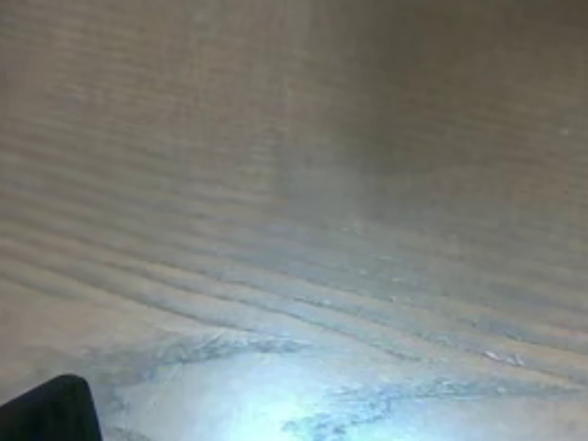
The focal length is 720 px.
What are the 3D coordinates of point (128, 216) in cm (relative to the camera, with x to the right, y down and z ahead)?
(-6.3, -0.2, 29.7)

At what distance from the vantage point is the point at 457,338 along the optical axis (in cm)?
27.5

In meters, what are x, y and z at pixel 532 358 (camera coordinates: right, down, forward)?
(0.093, 0.054, 0.270)

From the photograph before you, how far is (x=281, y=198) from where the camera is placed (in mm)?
286

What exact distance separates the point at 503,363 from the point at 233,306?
4.22 inches

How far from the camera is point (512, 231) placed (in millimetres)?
271

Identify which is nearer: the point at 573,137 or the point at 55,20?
the point at 573,137

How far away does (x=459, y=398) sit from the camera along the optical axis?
10.84 inches

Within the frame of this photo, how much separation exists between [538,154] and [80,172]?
0.181 meters

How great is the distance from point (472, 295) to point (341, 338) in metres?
0.054

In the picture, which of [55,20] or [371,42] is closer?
[371,42]

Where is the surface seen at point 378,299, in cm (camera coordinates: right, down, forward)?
(3.4, 3.1, 28.0)

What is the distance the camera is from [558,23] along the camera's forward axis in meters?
0.267

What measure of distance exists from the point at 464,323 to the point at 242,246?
0.092m

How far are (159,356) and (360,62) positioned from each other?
13.9 cm

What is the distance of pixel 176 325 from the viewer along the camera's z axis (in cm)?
29.4

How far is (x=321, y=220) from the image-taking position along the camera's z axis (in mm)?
284

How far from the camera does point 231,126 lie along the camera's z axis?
29.0 centimetres

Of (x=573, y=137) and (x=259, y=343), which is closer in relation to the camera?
(x=573, y=137)

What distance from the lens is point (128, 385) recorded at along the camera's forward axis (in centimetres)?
29.7

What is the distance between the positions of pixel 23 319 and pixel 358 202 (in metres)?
0.137
